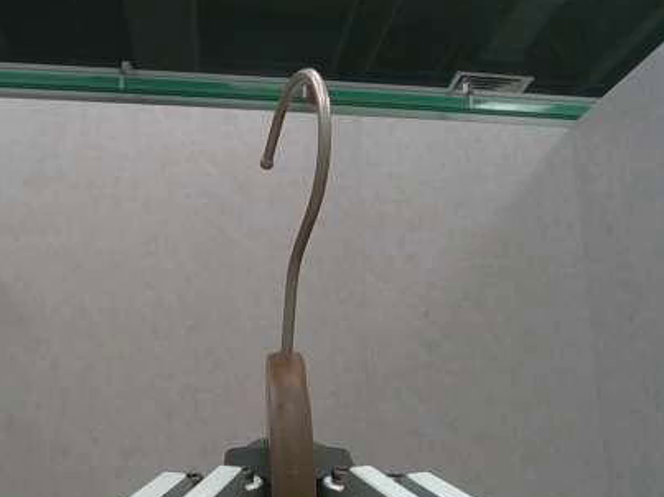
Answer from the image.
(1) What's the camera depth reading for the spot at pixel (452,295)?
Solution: It's about 177 cm away.
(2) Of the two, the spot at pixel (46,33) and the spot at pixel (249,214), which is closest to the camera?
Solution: It's the spot at pixel (249,214).
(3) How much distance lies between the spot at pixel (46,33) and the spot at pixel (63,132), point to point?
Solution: approx 309 cm
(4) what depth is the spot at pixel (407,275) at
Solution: 177 cm or so.
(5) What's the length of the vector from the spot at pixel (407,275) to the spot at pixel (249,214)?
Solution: About 45 cm apart.
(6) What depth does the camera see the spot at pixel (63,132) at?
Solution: 170 cm from the camera.
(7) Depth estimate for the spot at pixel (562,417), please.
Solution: The spot at pixel (562,417) sits about 173 cm away.
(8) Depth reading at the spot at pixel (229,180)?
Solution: Its depth is about 175 cm.
